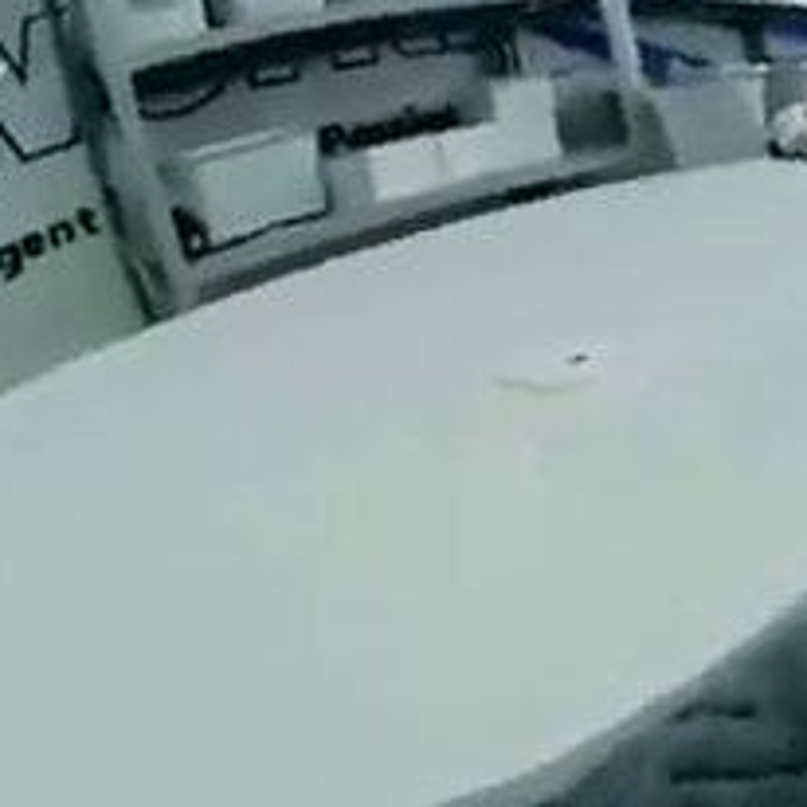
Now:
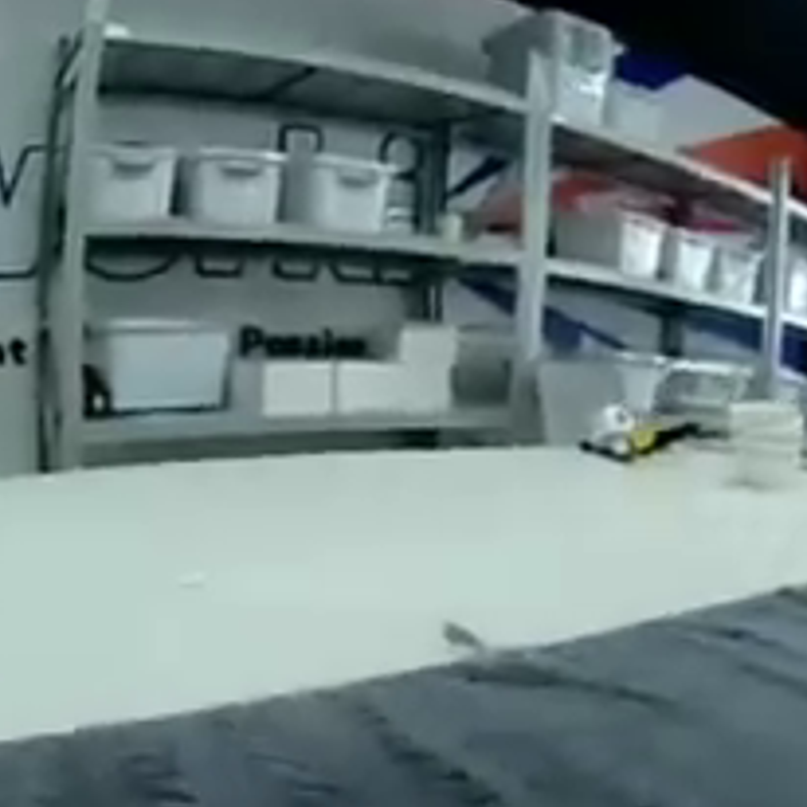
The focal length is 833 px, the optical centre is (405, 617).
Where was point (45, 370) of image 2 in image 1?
[123, 229]
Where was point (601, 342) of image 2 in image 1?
[688, 64]
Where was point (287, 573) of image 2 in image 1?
[677, 315]
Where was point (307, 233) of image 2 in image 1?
[366, 8]
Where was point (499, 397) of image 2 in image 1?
[615, 133]
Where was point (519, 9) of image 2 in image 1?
out of view
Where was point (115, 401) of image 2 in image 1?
[213, 234]
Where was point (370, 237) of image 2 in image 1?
out of view
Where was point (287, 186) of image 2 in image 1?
out of view
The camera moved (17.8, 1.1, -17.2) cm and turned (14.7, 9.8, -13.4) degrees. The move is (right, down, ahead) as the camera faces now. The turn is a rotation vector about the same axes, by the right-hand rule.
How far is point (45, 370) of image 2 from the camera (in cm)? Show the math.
In image 1: (123, 229)
Lens distortion: too large to triangulate
Estimated depth ≈ 242.9 cm
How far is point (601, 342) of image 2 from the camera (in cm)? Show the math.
In image 1: (688, 64)
Lens distortion: too large to triangulate
Estimated depth ≈ 372.4 cm
